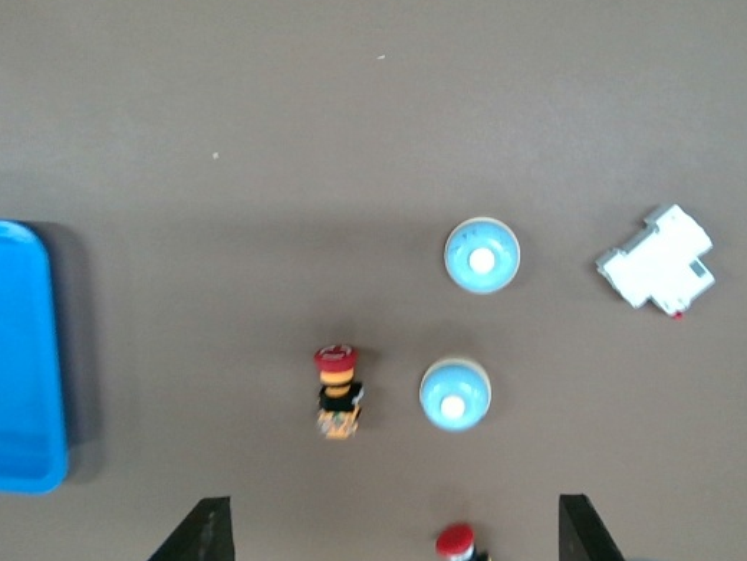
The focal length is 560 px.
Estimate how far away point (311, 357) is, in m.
0.51
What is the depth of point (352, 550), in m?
0.55
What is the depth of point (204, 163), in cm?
48.8
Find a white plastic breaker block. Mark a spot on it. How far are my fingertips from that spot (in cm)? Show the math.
Where the fingertips would meet: at (394, 505), depth ~ 16.4 cm
White plastic breaker block: at (657, 261), depth ~ 43.5 cm
Ahead = object depth - fingertip depth = 43.5 - 16.4 = 27.1 cm
Right of the fingertips ~ 18.8 cm
Down from the fingertips ~ -9.2 cm
Straight-line distance = sqrt(ahead**2 + right**2 + down**2) = sqrt(27.1**2 + 18.8**2 + (-9.2)**2) = 34.2 cm
